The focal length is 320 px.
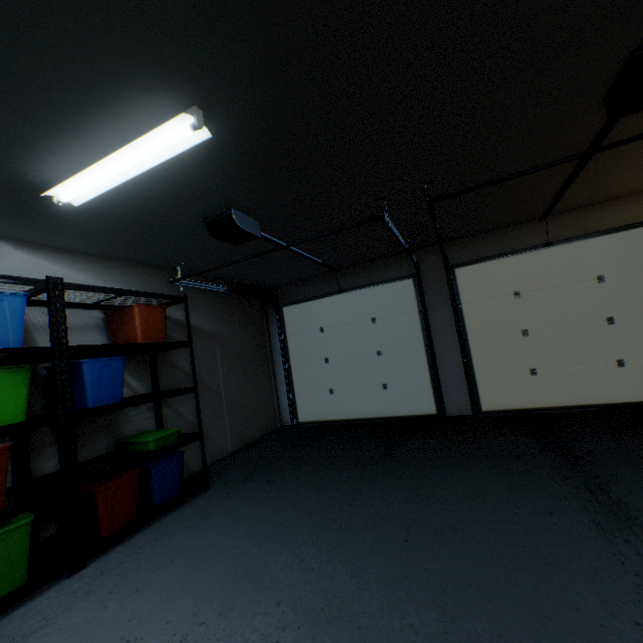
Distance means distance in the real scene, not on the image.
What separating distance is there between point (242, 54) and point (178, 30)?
0.25 m

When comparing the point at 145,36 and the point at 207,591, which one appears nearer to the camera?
the point at 145,36

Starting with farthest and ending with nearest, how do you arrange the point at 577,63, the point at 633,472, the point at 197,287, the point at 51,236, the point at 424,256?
the point at 424,256 > the point at 197,287 > the point at 51,236 > the point at 633,472 > the point at 577,63

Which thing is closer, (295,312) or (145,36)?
(145,36)

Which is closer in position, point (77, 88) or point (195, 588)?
point (77, 88)

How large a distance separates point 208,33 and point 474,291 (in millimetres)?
4208

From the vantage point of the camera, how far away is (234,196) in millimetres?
2484

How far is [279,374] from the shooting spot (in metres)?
5.75

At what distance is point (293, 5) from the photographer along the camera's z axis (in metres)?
1.19

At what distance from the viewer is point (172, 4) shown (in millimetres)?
1131

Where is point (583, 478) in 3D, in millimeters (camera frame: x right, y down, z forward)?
(1887, 1134, 2318)

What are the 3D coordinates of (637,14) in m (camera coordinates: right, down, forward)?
(1.42, -1.38, 1.45)

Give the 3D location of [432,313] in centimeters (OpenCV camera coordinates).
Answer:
(164, -11, 474)

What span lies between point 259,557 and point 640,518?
220 cm

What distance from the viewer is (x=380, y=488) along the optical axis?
2.65 m

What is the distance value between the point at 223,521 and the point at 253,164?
8.65ft

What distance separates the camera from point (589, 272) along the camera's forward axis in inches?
157

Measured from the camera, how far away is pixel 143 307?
2.96 m

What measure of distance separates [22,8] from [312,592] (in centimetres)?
265

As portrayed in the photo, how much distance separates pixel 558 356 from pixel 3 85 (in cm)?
533

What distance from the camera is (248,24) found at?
1237 millimetres

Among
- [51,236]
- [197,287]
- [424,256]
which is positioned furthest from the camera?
[424,256]

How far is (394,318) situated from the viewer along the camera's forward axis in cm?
494
